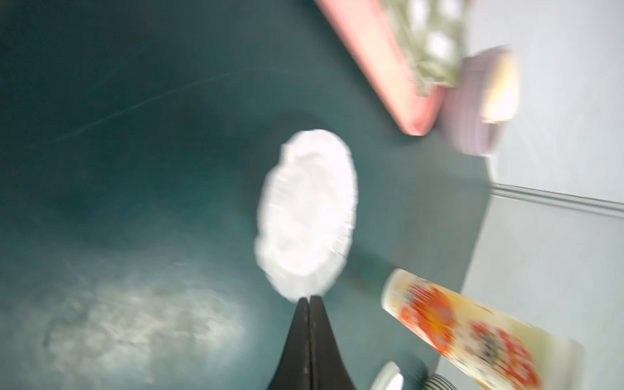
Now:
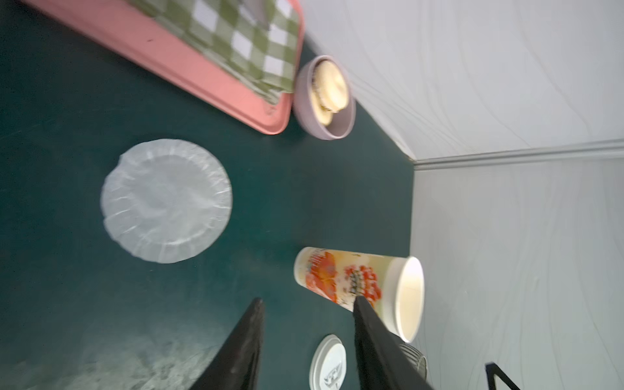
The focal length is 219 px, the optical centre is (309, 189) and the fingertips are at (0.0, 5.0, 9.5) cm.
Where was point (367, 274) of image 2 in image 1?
[512, 345]
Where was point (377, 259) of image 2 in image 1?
[521, 327]
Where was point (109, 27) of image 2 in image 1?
out of view
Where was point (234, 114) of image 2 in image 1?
[386, 101]
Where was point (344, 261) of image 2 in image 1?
[467, 311]
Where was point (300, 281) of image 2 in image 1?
[390, 308]
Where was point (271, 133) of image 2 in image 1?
[411, 133]
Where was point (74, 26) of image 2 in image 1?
out of view
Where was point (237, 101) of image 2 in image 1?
[392, 84]
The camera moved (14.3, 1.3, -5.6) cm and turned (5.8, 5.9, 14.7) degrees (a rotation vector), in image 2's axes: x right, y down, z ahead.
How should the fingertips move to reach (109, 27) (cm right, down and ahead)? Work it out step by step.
In image 1: out of view, so can't triangulate
Estimated depth: about 18.9 cm
Right of the camera: about -17.4 cm
Down from the camera: about -13.2 cm
From the fingertips = (right, down, depth) - fingertips = (-17.4, -13.2, 18.9) - (0.0, 5.0, 9.5) = (-17.4, -18.2, 9.4) cm
Between the fingers? no
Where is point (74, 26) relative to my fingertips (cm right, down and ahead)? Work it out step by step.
In image 1: out of view, so can't triangulate
Estimated depth: about 17.4 cm
Right of the camera: about -18.8 cm
Down from the camera: about -12.2 cm
From the fingertips = (right, down, depth) - fingertips = (-18.8, -12.2, 17.4) - (0.0, 5.0, 9.5) = (-18.8, -17.2, 7.9) cm
Between the fingers? no
